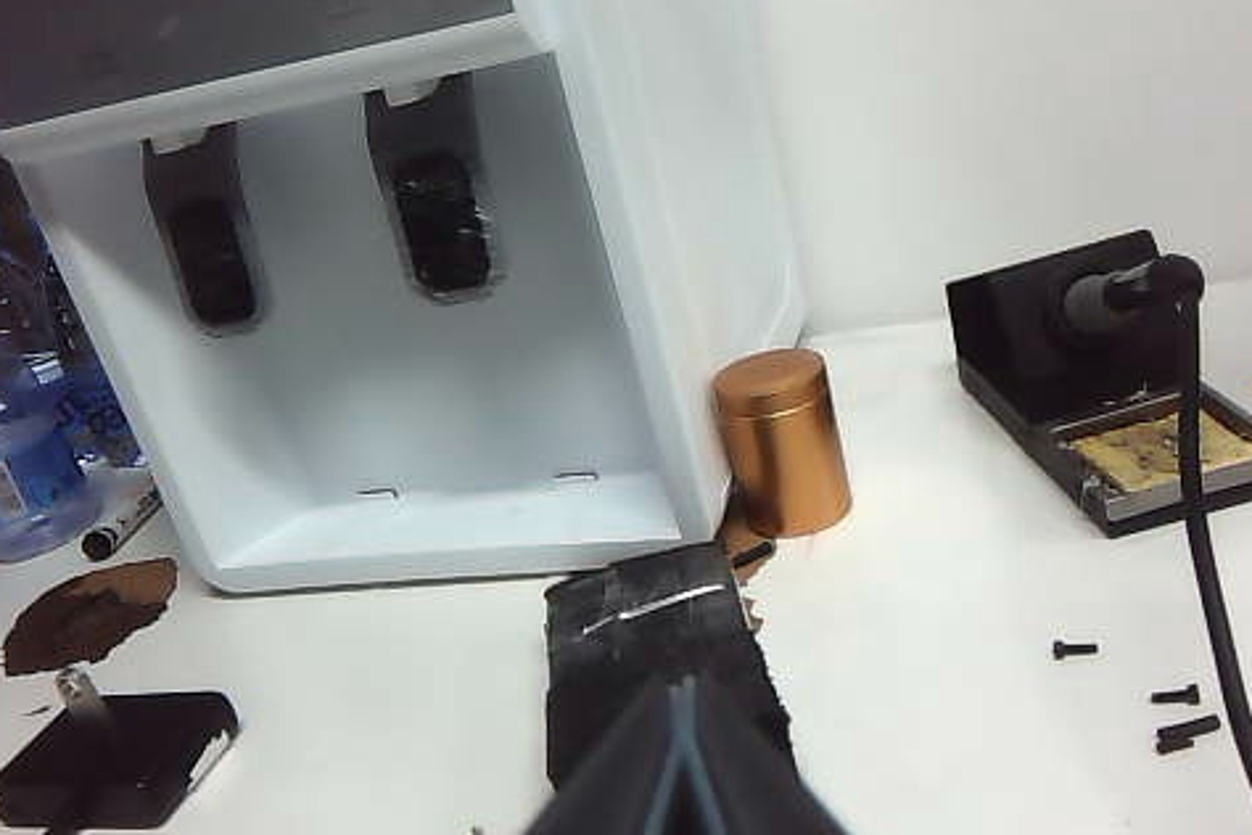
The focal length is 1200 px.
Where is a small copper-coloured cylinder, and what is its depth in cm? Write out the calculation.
Location: (769, 392)
Edge pixels: (763, 352), (799, 533)
Span in the image = √((799 - 763)² + (533 - 352)²) = 185 px
Physical span ≈ 7.4 cm
Distance from the camera = focal length × physical span / span in the image = 1200 × 7.4 / 185 = 48.0 cm
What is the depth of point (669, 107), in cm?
45.8
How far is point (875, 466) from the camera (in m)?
0.515
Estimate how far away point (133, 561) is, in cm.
61.8
